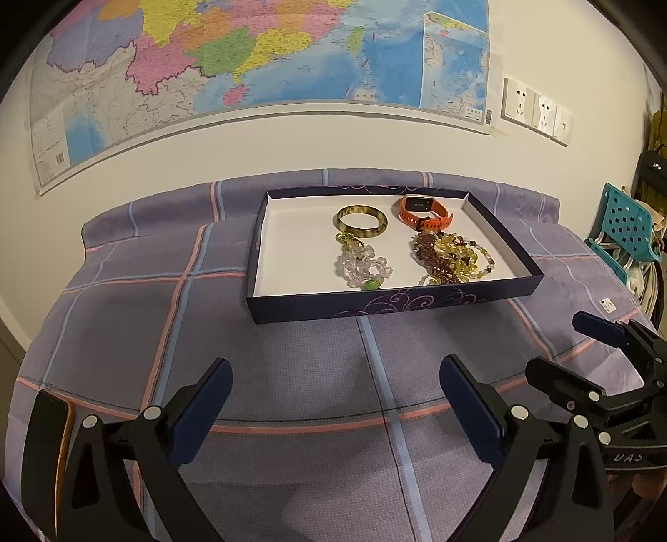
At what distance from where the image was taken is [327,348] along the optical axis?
18.6 cm

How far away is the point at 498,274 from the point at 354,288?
17.3 cm

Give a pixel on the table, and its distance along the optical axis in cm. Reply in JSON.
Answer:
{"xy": [292, 375], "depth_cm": 16.7}

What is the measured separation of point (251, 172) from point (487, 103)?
1.408 ft

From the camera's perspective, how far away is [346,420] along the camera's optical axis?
5.69 inches

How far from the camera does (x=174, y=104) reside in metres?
0.251

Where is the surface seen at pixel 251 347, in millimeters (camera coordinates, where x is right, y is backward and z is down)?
(-63, -183, 45)

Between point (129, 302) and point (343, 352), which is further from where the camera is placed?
point (129, 302)

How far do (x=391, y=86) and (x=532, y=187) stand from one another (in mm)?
395

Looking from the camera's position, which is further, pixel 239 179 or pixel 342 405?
pixel 239 179

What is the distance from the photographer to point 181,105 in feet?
0.838

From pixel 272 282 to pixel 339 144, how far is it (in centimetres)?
25.1

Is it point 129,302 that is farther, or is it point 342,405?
point 129,302

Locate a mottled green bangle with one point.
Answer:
(362, 220)

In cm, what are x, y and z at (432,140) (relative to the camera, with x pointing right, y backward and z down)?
(16.4, -35.2, -24.6)

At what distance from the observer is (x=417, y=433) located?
13.6 centimetres

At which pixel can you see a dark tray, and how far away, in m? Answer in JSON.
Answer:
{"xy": [392, 307], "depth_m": 0.206}

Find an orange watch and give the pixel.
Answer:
(425, 213)

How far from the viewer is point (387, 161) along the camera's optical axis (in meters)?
0.374

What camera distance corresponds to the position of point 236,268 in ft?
0.814

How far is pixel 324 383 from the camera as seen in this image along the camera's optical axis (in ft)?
0.538
